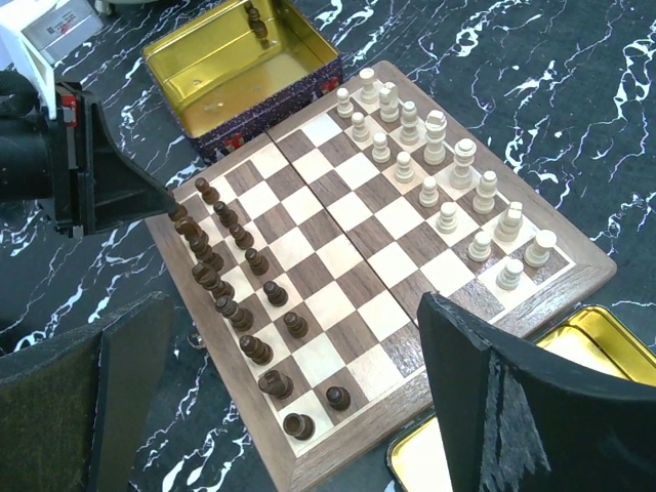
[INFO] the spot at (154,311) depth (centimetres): 13.0
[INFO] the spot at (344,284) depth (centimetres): 35.0
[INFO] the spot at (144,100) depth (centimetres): 52.7
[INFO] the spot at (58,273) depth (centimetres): 43.9
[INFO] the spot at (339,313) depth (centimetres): 34.0
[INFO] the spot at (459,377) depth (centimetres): 10.8
